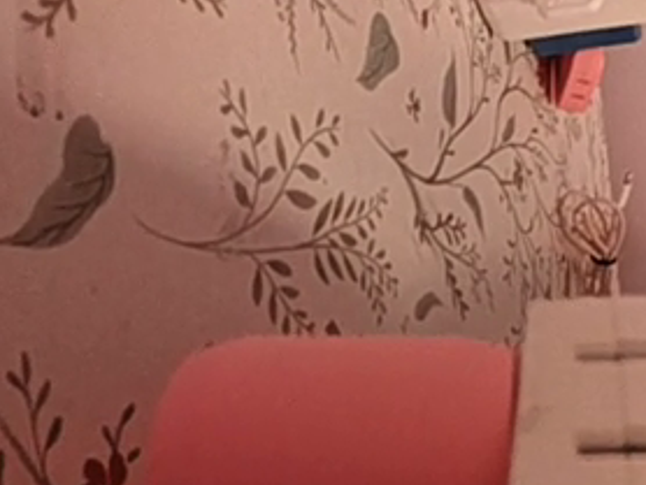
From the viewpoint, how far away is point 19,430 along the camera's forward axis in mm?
106

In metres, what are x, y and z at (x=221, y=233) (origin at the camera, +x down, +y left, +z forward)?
(-0.002, 0.020, 0.156)

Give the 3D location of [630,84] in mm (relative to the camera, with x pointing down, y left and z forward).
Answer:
(-147, -270, 663)

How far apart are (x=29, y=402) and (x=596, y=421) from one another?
0.265ft

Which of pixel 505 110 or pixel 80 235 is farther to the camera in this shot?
pixel 505 110

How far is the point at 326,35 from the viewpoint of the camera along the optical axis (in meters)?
0.201

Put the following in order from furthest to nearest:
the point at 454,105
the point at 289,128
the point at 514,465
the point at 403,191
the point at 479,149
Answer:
the point at 479,149 > the point at 454,105 > the point at 403,191 > the point at 289,128 > the point at 514,465

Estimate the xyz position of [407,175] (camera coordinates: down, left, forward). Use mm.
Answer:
(-20, -25, 240)

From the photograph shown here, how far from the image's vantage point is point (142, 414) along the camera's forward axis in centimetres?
12.9

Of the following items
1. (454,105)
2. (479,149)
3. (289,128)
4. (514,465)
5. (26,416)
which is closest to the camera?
(514,465)

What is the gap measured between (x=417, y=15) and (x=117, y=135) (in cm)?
15.7

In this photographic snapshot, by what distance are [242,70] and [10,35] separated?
0.062 meters

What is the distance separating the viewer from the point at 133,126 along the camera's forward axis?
13.6cm

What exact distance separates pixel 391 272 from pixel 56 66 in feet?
0.415

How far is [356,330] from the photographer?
20.1 cm

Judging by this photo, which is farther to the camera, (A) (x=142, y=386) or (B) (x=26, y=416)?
(A) (x=142, y=386)

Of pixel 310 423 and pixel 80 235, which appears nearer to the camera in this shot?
pixel 310 423

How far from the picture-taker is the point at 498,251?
1.050 ft

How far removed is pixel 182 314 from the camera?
0.466 feet

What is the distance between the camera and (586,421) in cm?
6.2

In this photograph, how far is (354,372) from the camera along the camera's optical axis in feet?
0.230
